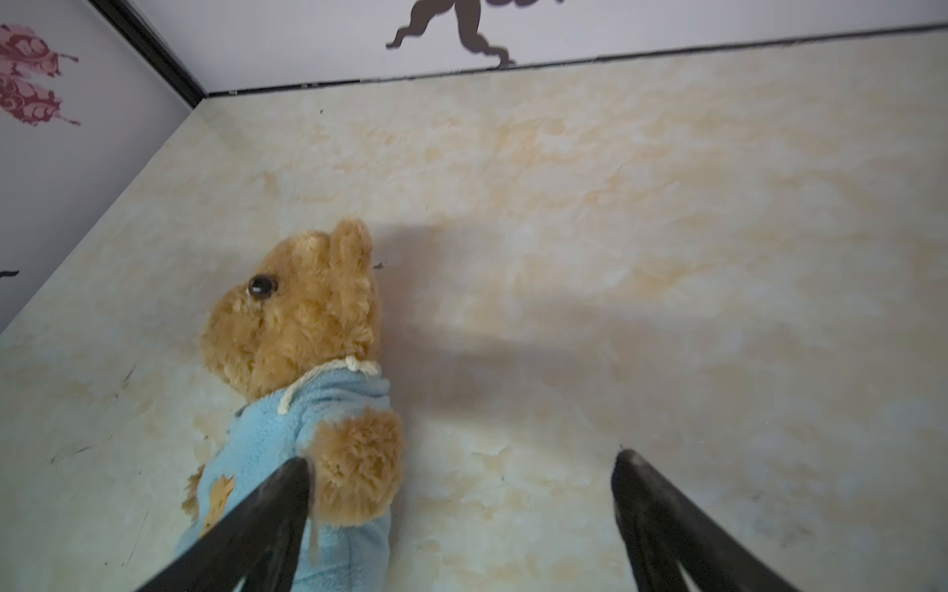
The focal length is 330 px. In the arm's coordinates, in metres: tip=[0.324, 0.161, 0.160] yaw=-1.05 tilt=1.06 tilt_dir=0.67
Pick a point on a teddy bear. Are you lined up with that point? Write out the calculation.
Teddy bear: at (291, 331)
Spot straight below the gripper: (517, 492)
Gap right in the picture ~ -0.114 m
Gap up in the picture ~ 0.076 m
Picture right, in the arm's axes = (cos(yaw), sin(yaw)) = (cos(-1.05), sin(-1.05)) = (0.498, -0.867)
Picture up, in the arm's axes = (-sin(yaw), cos(yaw)) = (0.867, 0.498)
Move = gap right * picture right + gap up * picture up = -0.114 * (0.498, -0.867) + 0.076 * (0.867, 0.498) = (0.009, 0.137) m
Target = tip + move = (0.324, 0.161) + (0.009, 0.137) = (0.333, 0.298) m
Distance to move = sqrt(0.009**2 + 0.137**2) = 0.137 m
Lined up (within 0.02 m)? 0.137 >= 0.02, so no
